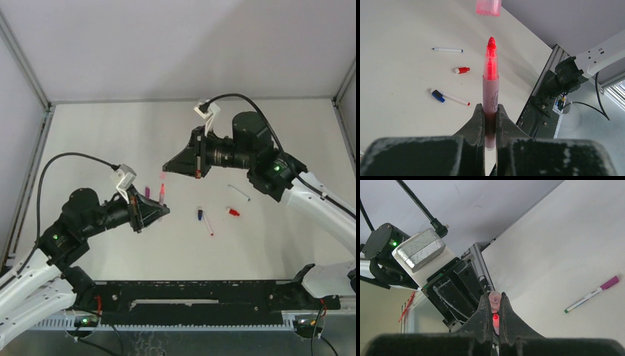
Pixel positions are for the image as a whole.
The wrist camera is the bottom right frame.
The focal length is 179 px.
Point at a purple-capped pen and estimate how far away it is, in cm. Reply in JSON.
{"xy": [592, 294], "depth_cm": 41.4}
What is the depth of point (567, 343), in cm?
3.3
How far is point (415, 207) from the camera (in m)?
0.607
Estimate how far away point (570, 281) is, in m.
0.466
